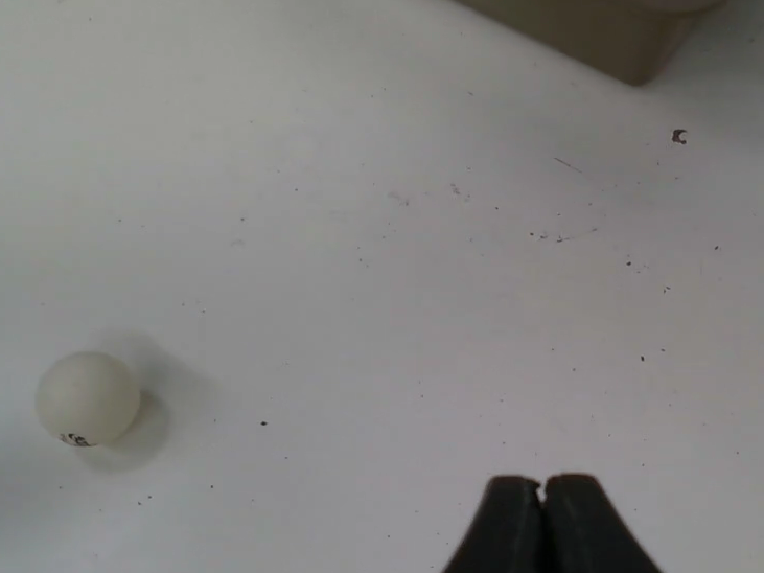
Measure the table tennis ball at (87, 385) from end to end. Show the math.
Physical size ≈ 4.0 cm
Edges: (87, 352), (87, 445)
Size in the image = 445 - 352 = 93 px
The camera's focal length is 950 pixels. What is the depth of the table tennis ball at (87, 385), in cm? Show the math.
Distance from the camera = focal length × physical size / size in the image = 950 × 4.0 / 93 = 40.9 cm
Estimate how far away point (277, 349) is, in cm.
45.0
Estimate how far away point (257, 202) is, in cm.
49.0
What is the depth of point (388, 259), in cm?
47.7
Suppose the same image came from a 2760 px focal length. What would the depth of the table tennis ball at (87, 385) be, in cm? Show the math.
Distance from the camera = focal length × physical size / size in the image = 2760 × 4.0 / 93 = 118.7 cm
